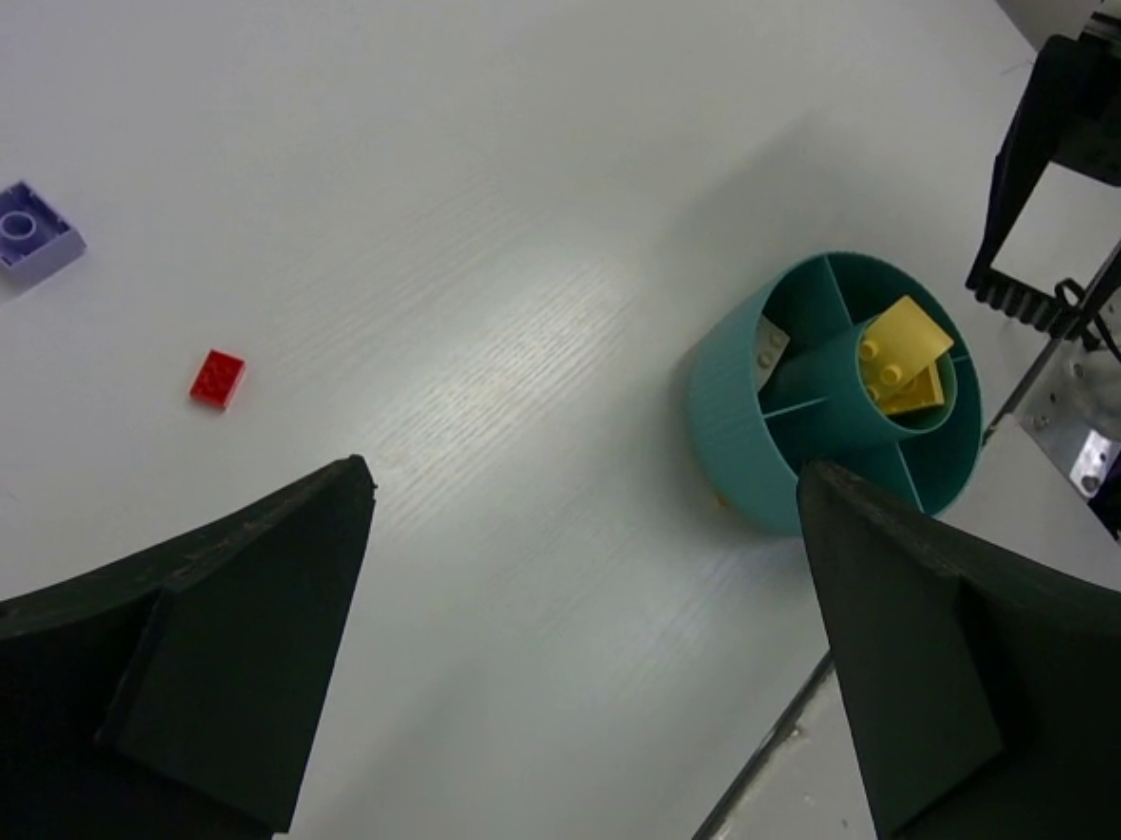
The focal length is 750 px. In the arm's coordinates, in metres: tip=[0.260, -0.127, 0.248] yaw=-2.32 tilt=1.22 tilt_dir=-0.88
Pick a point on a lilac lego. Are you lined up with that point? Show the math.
Lilac lego: pixel (40, 242)
Spot straight below the gripper: (437, 574)
Offset right in the picture ≈ -0.189 m
Offset up in the picture ≈ 0.141 m
Picture right, in the arm's axes = (cos(yaw), sin(yaw)) = (cos(-2.32), sin(-2.32)) = (-0.681, -0.732)
Picture up, in the arm's axes = (-sin(yaw), cos(yaw)) = (0.732, -0.681)
Move = offset right * picture right + offset up * picture up = -0.189 * (-0.681, -0.732) + 0.141 * (0.732, -0.681) = (0.232, 0.042) m
New position = tip + move = (0.260, -0.127) + (0.232, 0.042) = (0.492, -0.085) m
Length of the move = sqrt(0.232^2 + 0.042^2) = 0.236 m
Lined up (within 0.02 m)? 0.236 >= 0.02, so no
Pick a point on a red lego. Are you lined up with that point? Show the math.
Red lego: pixel (221, 373)
Spot straight below the gripper: (437, 574)
Offset right in the picture ≈ -0.109 m
Offset up in the picture ≈ 0.089 m
Picture right, in the arm's axes = (cos(yaw), sin(yaw)) = (cos(-2.32), sin(-2.32)) = (-0.681, -0.732)
Picture up, in the arm's axes = (-sin(yaw), cos(yaw)) = (0.732, -0.681)
Move = offset right * picture right + offset up * picture up = -0.109 * (-0.681, -0.732) + 0.089 * (0.732, -0.681) = (0.139, 0.019) m
New position = tip + move = (0.260, -0.127) + (0.139, 0.019) = (0.399, -0.108) m
Length of the move = sqrt(0.139^2 + 0.019^2) = 0.140 m
Lined up (within 0.02 m)? 0.140 >= 0.02, so no
